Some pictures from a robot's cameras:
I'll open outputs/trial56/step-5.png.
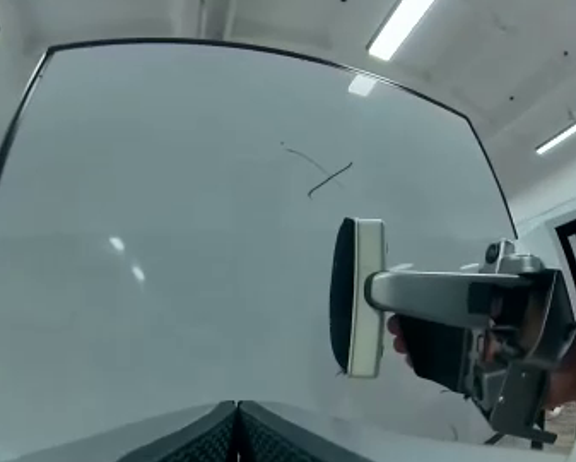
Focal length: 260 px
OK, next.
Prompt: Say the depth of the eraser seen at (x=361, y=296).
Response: 0.172 m.

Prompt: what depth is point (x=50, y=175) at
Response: 0.278 m.

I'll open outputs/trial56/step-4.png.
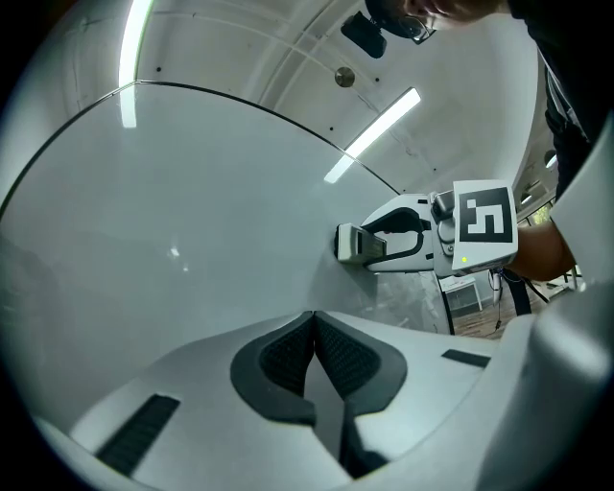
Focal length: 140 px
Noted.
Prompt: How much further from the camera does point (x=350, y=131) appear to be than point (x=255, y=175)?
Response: 1.755 m.

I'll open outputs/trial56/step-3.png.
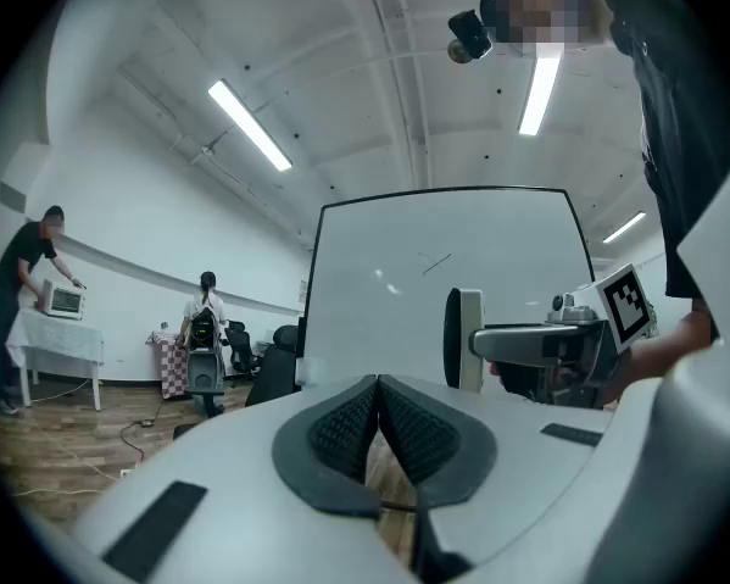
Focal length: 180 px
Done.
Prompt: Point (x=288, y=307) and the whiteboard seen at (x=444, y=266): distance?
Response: 4.014 m.

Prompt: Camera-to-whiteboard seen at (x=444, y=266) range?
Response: 0.648 m.

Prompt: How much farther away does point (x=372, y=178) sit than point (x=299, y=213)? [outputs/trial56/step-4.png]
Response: 0.340 m.

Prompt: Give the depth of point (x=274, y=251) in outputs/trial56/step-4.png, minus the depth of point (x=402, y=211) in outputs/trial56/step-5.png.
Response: -0.341 m.

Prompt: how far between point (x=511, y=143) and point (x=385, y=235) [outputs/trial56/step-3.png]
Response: 2.906 m.

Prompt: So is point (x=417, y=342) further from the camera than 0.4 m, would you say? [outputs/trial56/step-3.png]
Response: Yes.

